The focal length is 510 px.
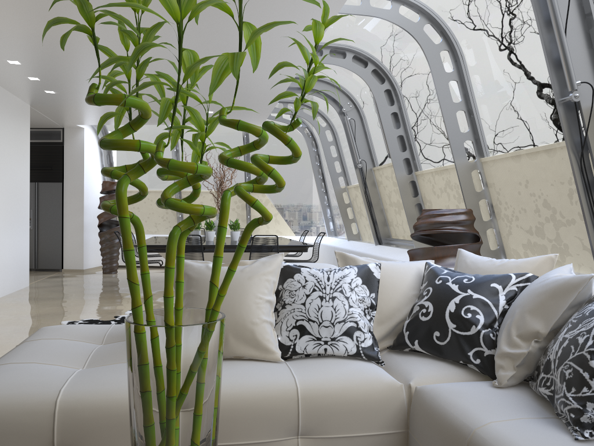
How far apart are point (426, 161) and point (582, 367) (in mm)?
4795

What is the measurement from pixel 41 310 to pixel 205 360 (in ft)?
19.5

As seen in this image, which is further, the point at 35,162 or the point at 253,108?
the point at 35,162

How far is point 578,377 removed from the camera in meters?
1.64

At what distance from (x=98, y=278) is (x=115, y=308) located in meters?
3.33

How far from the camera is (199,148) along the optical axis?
1.25 metres

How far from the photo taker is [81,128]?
10350 millimetres

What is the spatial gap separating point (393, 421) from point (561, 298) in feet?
2.72

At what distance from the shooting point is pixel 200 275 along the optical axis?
2525 millimetres

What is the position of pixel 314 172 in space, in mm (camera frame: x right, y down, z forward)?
(364, -1067, 10934)

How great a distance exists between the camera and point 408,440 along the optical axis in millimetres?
2155

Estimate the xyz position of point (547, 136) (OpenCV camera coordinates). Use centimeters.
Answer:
(198, -68, 407)

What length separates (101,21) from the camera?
15.3 ft

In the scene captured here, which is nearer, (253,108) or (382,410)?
(382,410)

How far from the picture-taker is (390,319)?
2632 mm

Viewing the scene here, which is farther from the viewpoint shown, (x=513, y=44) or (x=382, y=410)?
(x=513, y=44)

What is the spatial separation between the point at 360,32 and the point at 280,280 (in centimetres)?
407

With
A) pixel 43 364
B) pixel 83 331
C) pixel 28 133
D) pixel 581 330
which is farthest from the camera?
pixel 28 133

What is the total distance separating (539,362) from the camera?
1.98 m

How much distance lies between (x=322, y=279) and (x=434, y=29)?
3.40m

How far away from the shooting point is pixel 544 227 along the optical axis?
4317 millimetres

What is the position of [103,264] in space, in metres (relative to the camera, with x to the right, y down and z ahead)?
(-3.80, 0.81, 10.09)

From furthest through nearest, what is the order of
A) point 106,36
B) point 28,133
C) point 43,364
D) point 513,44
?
point 28,133 → point 106,36 → point 513,44 → point 43,364
